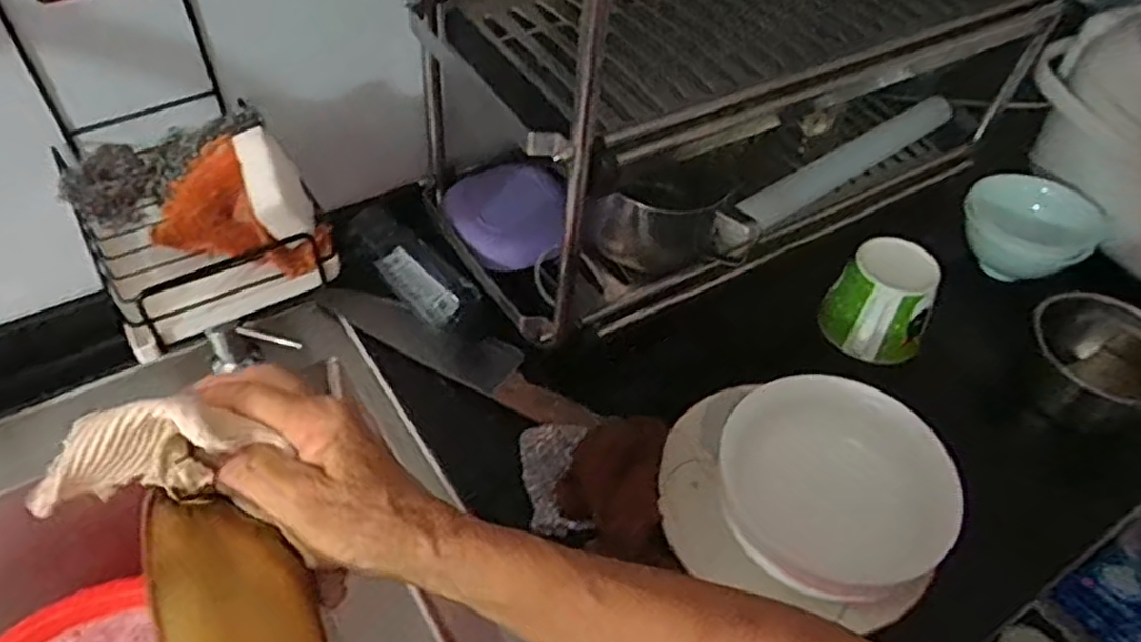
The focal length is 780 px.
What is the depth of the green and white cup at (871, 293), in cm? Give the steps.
Endpoints: (904, 238), (857, 360)
Actual size ≈ 11.7 cm
Size in the image = √((904 - 857)² + (360 - 238)²) = 131 px
Depth = focal length × actual size / size in the image = 780 × 11.7 / 131 = 69.7 cm
